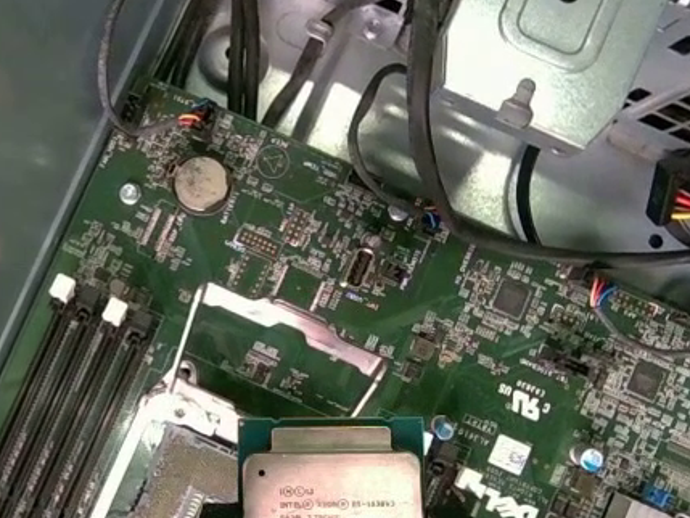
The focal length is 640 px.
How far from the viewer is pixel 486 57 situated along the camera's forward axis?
163mm

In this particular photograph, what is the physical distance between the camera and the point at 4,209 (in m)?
0.181

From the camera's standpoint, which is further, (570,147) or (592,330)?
(592,330)

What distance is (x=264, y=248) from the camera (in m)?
0.236

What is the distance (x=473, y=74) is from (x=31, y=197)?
0.139m

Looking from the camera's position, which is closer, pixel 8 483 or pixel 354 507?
pixel 354 507

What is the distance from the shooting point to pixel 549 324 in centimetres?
24.6

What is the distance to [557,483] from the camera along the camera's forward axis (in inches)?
9.60

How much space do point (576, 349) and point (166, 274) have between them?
15.6cm

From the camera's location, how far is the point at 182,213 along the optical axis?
0.234m

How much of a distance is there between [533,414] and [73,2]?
207 millimetres

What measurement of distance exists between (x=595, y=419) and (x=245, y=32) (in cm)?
19.9

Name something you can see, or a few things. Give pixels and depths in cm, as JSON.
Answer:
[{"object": "cpu cover", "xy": [293, 322], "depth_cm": 23.6}]

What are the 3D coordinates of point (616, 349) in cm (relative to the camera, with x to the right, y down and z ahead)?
(10.1, 3.4, 24.8)

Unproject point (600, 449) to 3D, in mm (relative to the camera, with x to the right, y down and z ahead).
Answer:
(94, 70, 244)

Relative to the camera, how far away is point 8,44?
145 mm

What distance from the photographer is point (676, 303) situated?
26.5cm
